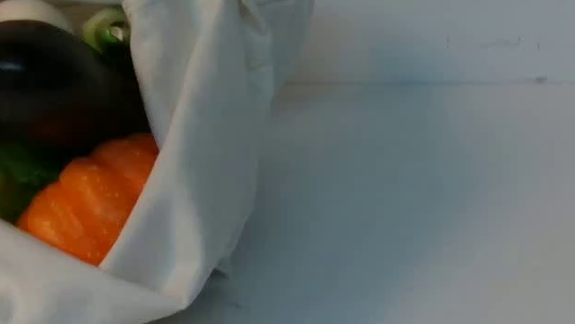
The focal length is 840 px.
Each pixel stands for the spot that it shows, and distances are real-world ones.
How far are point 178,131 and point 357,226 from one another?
0.146 m

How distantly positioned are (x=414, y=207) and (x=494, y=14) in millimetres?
179

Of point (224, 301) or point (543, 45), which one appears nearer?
point (224, 301)

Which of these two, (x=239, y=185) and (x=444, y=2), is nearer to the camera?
(x=239, y=185)

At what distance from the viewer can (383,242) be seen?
0.428m

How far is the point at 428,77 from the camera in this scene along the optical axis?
592mm

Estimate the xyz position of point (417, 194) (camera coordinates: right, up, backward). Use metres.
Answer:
(0.073, -0.018, -0.466)

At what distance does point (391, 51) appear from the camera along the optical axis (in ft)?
1.913

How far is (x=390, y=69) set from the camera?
0.590m

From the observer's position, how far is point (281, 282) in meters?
0.406

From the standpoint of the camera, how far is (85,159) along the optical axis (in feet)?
1.142

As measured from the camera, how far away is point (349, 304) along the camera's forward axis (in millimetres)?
387

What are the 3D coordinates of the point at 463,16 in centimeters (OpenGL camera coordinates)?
(11.8, 9.8, -56.6)

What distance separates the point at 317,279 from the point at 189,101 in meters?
0.119

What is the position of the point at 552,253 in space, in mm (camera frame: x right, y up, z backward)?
(132, -45, -408)

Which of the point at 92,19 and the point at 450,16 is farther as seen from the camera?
the point at 450,16

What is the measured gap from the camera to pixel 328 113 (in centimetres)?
56.0

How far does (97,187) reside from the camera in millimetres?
336

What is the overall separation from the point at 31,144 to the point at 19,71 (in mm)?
42

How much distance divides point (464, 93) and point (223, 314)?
0.268 m

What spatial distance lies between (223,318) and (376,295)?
0.071m
